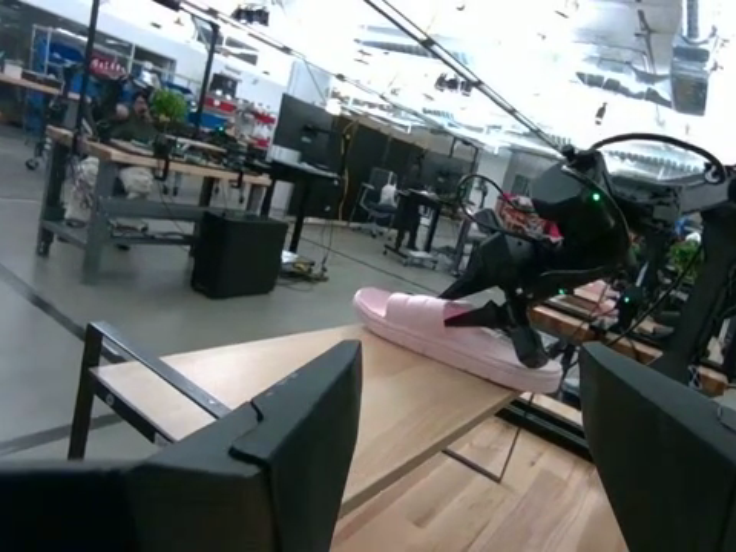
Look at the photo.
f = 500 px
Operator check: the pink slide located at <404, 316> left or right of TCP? Left
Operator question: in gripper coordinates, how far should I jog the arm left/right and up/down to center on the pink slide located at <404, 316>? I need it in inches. 1.7 in left, 6.7 in down
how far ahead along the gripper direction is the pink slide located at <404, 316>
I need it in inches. About 15.9 in
